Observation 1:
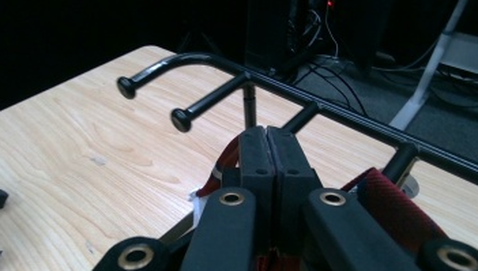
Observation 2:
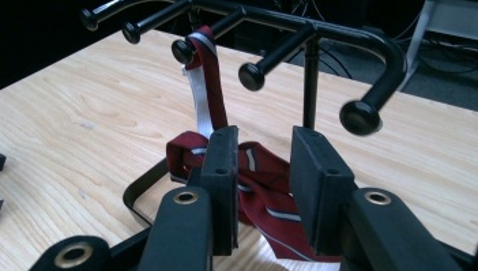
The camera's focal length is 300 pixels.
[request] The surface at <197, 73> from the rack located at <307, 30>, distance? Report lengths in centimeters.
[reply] 6.8 cm
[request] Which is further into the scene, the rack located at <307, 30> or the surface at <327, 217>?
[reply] the rack located at <307, 30>
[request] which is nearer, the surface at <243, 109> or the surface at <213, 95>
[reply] the surface at <213, 95>
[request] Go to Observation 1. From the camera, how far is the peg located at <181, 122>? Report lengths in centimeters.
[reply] 13.9 cm
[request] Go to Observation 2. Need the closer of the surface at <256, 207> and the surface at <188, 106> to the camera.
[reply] the surface at <256, 207>
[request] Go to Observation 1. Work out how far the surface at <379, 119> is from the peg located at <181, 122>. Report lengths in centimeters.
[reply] 151.2 cm
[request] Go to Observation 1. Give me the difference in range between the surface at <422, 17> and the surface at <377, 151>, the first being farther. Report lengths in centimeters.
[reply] 118.9 cm
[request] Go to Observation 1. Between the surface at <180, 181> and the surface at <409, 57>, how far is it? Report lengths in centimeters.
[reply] 180.5 cm
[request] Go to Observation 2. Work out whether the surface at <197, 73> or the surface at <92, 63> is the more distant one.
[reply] the surface at <92, 63>
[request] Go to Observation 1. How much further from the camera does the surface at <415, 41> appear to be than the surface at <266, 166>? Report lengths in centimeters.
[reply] 156.8 cm
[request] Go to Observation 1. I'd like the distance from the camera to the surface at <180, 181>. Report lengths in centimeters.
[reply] 35.5 cm
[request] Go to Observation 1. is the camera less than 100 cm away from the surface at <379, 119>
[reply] nope
